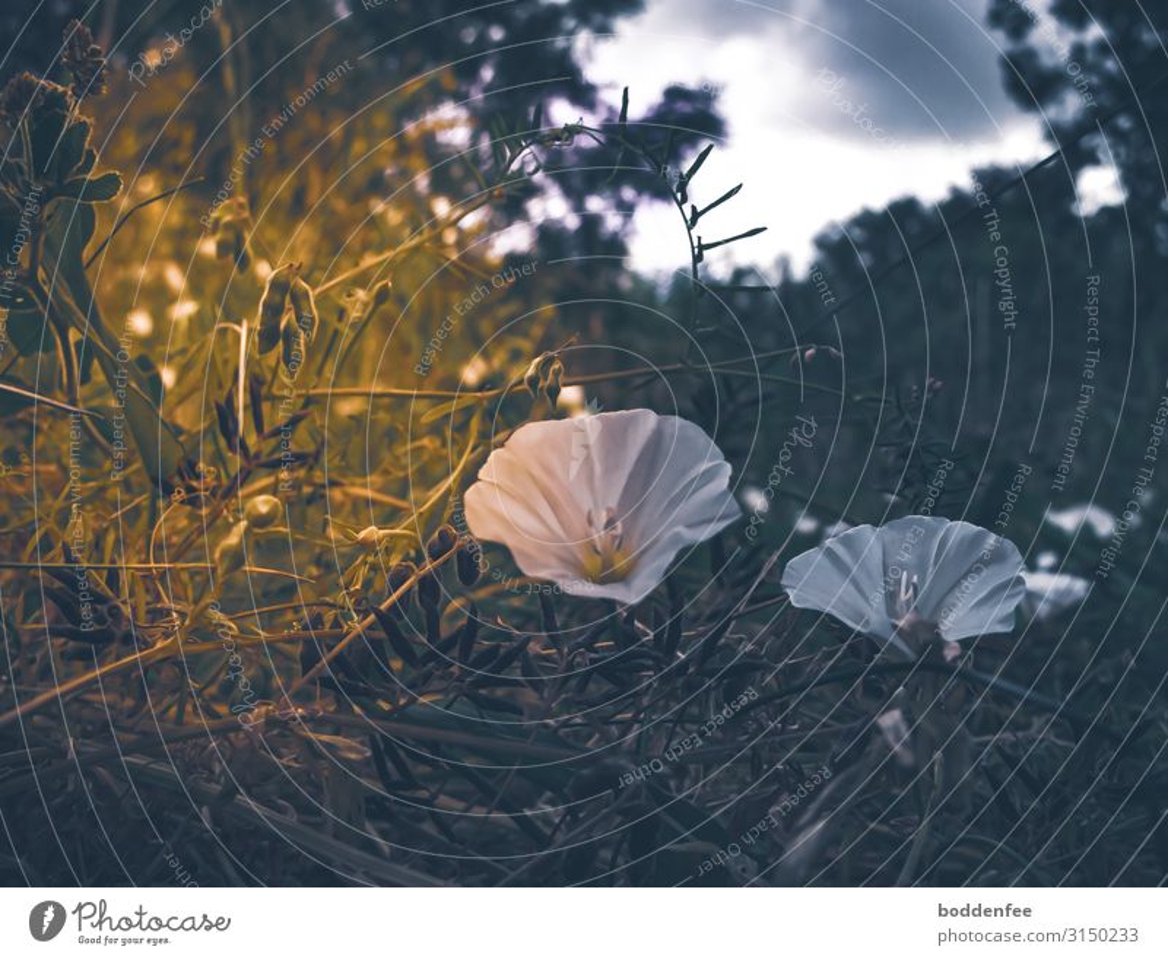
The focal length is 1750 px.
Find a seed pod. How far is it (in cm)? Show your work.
Location: (275, 305)
Opposite edges: (263, 352), (286, 263)
Size in pixels = √((286 − 263)² + (352 − 263)²) = 92 px
Actual size ≈ 1.1 cm
Depth = focal length × actual size ÷ size in pixels = 1750 × 1.1 ÷ 92 = 20.9 cm
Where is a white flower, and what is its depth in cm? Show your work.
Location: (603, 501)
Opposite edges: (466, 513), (726, 486)
Size in pixels = √((726 − 466)² + (513 − 486)²) = 261 px
Actual size ≈ 2.7 cm
Depth = focal length × actual size ÷ size in pixels = 1750 × 2.7 ÷ 261 = 18.1 cm
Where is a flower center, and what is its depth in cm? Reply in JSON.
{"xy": [606, 549], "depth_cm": 18.2}
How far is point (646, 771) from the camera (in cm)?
18.2
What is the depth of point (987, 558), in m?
0.19
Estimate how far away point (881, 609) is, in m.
0.18
